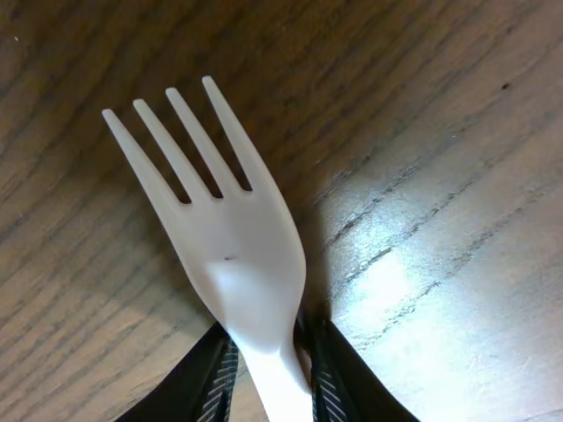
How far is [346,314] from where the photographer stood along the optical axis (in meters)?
0.09

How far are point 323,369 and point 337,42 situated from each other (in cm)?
6.6

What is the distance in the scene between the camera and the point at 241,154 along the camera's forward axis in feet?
0.23

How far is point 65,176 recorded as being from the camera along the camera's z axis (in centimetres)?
7.4

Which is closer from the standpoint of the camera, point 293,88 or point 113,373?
point 293,88

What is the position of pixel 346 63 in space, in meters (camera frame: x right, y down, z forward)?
(0.011, -0.025, 0.064)

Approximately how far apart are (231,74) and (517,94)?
0.162 ft

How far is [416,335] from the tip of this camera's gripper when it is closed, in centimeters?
3.7

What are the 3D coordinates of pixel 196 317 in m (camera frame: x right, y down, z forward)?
(-0.021, 0.026, 0.093)

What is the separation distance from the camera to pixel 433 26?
6.1 cm

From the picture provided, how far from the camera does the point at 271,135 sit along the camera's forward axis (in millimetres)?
70

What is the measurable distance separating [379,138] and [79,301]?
78 millimetres

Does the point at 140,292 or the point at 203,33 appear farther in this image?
the point at 140,292

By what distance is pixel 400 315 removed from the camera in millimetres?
92

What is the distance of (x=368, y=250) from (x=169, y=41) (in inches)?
2.21

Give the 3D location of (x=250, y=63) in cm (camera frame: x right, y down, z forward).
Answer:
(-0.5, -2.5, 6.4)

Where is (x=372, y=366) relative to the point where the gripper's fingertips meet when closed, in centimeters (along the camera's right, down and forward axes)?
(2.7, 0.7, 0.7)

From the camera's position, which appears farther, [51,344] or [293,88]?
[51,344]

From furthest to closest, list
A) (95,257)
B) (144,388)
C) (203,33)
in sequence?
1. (144,388)
2. (95,257)
3. (203,33)

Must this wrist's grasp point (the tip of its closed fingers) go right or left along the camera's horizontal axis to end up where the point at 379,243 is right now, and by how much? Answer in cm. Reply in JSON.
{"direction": "right", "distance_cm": 2.3}

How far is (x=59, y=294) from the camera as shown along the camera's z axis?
0.293ft

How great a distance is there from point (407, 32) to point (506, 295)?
0.212 ft

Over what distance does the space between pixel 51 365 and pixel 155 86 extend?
0.08 meters

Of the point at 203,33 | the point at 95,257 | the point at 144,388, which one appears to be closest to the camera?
the point at 203,33

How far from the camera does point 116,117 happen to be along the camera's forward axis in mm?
68

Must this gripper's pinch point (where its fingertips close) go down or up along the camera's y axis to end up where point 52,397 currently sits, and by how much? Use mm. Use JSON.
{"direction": "down", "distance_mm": 21}

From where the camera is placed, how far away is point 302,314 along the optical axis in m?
0.09
